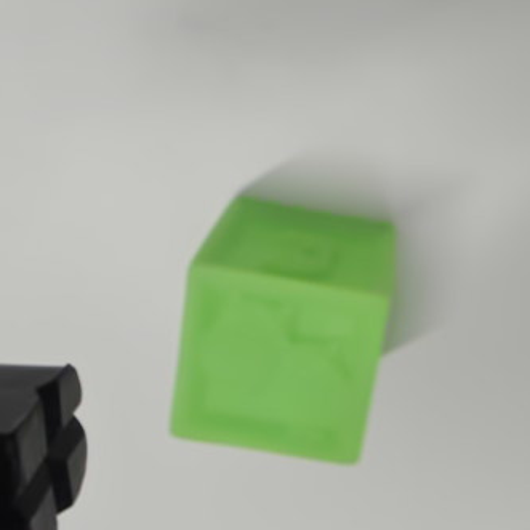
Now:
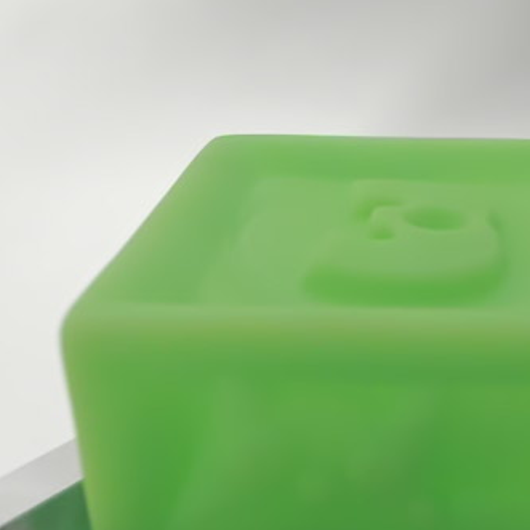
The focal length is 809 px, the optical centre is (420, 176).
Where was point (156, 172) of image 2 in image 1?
[137, 176]
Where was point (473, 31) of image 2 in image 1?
[421, 72]
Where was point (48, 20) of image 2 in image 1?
[50, 39]
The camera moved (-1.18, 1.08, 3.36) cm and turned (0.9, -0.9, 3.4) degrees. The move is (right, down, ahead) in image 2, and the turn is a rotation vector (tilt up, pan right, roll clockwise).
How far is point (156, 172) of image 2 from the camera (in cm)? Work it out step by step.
Match in image 1: (137, 176)
Lens distortion: small
Corrected for the turn = (137, 176) rotated by (-0.9, 0.9, -3.4) degrees = (152, 205)
Parallax in y = 205 - 172 = 33 px
Pixels from centre = 205 - 176 = 29 px
Depth = (focal length * move down - pixels from centre * move ahead) / parallax = (809 * 1.08 - 29 * 3.36) / 33 = (873.72 - 97.44) / 33 = 776.28 / 33 = 23.5 cm
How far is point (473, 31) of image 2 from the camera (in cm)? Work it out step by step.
Match in image 1: (421, 72)
Lens distortion: small
Corrected for the turn = (421, 72) rotated by (-0.9, 0.9, -3.4) degrees = (428, 85)
Parallax in y = 85 - 31 = 54 px
Pixels from centre = 85 - 176 = -91 px
Depth = (focal length * move down - pixels from centre * move ahead) / parallax = (809 * 1.08 - (-91) * 3.36) / 54 = (873.72 - (-305.76)) / 54 = 1179.48 / 54 = 21.8 cm
